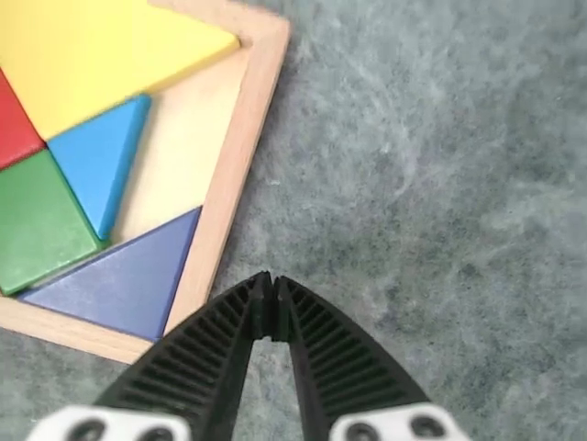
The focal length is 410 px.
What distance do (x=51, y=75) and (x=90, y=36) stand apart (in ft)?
0.058

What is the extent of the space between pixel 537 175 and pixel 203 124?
120 millimetres

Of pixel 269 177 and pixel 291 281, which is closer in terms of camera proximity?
pixel 291 281

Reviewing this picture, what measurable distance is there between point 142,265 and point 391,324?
0.298ft

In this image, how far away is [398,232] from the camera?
15.0 cm

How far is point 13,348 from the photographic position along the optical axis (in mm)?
148

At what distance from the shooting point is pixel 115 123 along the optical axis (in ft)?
0.438

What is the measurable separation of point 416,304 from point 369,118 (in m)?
0.070

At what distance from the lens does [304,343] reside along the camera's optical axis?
0.100 m

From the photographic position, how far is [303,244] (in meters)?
0.149

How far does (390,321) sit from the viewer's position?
0.154 meters

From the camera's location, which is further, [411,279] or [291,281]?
[411,279]

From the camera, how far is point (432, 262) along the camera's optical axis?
0.152 m

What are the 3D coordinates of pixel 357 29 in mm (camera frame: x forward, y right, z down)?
(141, 19, -65)

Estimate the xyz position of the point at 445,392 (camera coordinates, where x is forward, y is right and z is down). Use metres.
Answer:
(0.157, 0.054, 0.065)

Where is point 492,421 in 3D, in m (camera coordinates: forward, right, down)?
(0.159, 0.073, 0.077)

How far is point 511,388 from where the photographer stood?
0.158 meters

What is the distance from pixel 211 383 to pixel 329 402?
0.025 metres

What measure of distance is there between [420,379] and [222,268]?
85 mm

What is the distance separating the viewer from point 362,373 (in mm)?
89
